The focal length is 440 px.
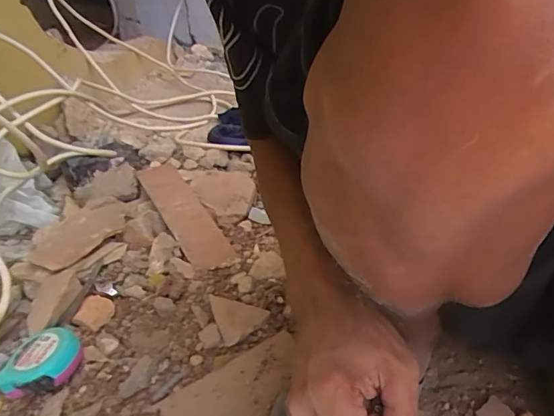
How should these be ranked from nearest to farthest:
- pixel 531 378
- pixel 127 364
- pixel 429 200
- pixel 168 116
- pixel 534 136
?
pixel 534 136
pixel 429 200
pixel 531 378
pixel 127 364
pixel 168 116

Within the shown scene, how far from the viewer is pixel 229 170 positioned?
81.9cm

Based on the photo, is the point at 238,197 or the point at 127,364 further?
the point at 238,197

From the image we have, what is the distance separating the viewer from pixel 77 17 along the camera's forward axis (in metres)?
0.957

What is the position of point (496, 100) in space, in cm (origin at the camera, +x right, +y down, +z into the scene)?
(4.9, -2.4, 9.4)

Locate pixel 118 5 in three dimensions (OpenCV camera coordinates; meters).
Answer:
(-0.482, -0.623, 1.408)

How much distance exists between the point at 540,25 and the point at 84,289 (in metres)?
0.576

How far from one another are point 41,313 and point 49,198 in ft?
0.882

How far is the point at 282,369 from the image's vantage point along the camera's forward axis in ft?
1.522

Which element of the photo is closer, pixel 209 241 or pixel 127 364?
pixel 127 364

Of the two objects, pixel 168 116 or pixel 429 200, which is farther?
pixel 168 116

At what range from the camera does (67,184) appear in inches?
29.02

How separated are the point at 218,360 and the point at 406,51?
434mm

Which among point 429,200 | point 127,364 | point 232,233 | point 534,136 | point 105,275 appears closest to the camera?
point 534,136

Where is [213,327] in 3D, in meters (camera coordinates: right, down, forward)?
(-0.071, 0.136, 0.512)

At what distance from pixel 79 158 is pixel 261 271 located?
14.67 inches

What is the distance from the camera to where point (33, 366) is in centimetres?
45.1

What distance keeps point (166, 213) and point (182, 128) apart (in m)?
0.281

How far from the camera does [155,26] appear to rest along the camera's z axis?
4.702ft

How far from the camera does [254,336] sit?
0.510 metres

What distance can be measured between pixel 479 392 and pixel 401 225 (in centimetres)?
37.8

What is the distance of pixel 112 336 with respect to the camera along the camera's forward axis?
512 millimetres

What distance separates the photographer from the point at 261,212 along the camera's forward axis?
0.699 metres
